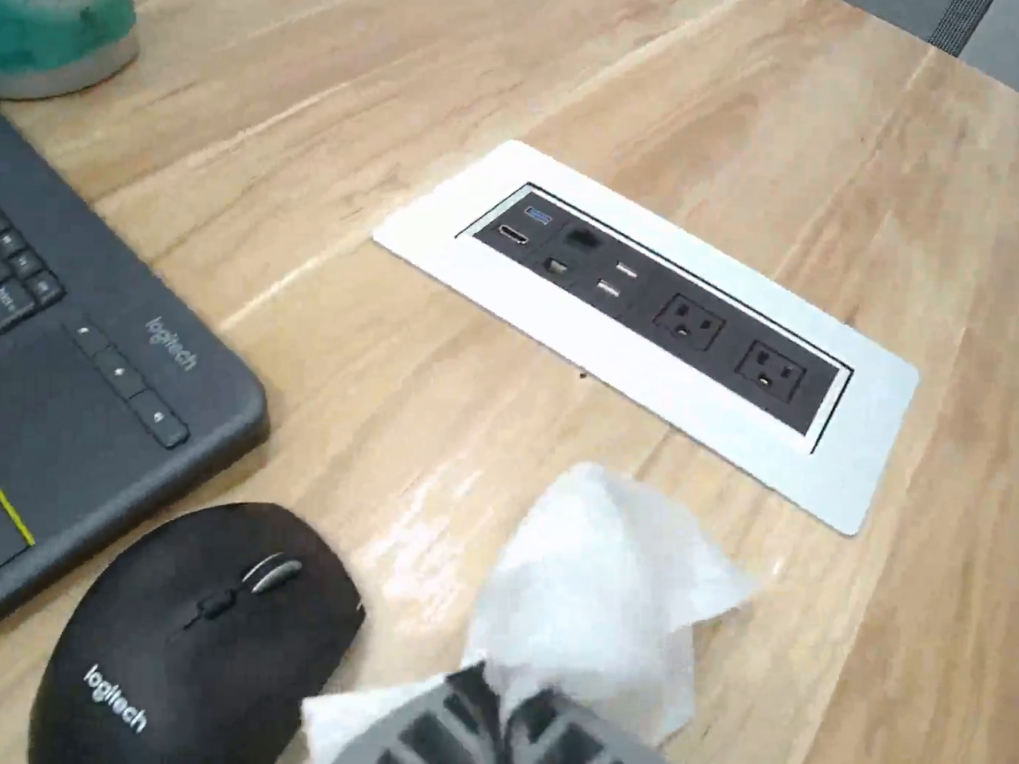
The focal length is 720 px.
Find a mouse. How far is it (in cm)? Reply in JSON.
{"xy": [190, 674], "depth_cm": 17.5}
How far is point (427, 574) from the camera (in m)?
0.241
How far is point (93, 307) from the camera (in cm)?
25.6
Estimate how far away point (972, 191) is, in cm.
45.7
